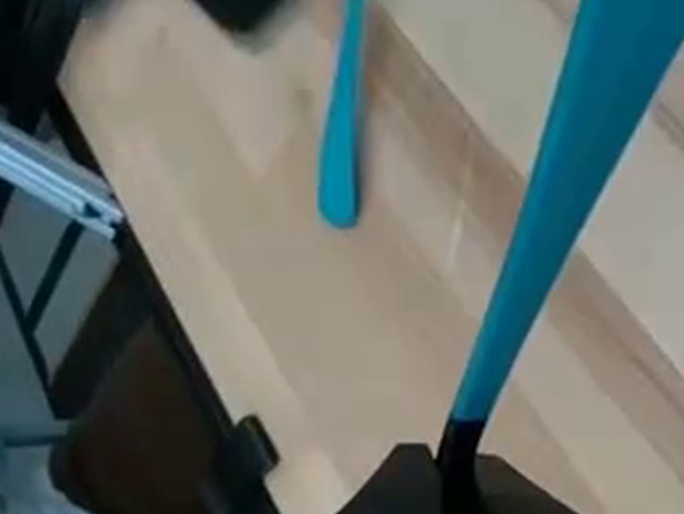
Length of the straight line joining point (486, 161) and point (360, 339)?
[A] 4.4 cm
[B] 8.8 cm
B
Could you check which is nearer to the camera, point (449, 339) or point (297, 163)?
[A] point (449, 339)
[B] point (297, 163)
A
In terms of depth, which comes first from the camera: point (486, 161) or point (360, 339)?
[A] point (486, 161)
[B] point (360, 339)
A
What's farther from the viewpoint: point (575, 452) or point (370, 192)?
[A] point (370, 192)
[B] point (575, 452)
A
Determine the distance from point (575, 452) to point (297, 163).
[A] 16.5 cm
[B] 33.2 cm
A
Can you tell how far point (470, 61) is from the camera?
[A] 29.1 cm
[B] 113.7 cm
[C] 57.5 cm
A
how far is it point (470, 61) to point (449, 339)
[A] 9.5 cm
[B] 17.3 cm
A
